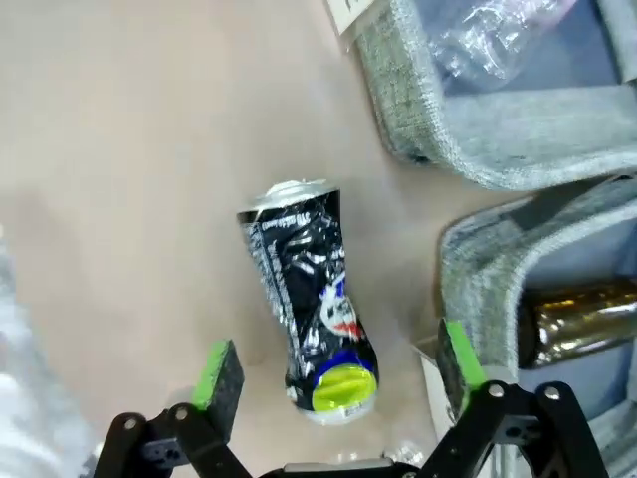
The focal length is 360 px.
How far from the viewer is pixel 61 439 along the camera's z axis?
0.270 meters

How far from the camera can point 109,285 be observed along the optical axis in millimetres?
229

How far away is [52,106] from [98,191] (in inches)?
3.12

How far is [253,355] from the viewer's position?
0.793ft

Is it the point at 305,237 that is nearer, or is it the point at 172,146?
the point at 305,237

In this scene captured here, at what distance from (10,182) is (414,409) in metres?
0.371

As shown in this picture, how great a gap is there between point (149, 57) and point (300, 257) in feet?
0.535

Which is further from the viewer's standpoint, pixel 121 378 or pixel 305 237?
pixel 121 378

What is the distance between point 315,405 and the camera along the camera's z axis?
0.616 ft

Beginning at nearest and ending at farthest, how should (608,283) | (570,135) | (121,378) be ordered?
(570,135), (608,283), (121,378)

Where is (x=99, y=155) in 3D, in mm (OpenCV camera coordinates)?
(-149, -60, 208)

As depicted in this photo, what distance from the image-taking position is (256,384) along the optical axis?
0.814ft

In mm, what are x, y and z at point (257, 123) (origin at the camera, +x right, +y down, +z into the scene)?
(-37, -72, 205)

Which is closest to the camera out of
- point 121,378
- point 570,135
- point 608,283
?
point 570,135

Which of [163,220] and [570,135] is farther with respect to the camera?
[163,220]

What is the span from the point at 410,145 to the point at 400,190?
0.046m

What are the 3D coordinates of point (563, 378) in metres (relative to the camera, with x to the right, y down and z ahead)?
(0.214, 0.117, 0.248)

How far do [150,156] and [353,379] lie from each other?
0.601 ft

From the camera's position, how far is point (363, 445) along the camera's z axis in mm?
265

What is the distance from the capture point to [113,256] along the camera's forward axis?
22.4cm

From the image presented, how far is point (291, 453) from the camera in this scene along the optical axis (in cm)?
26.6

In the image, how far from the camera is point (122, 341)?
9.45 inches

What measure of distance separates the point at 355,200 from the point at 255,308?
9.5 centimetres
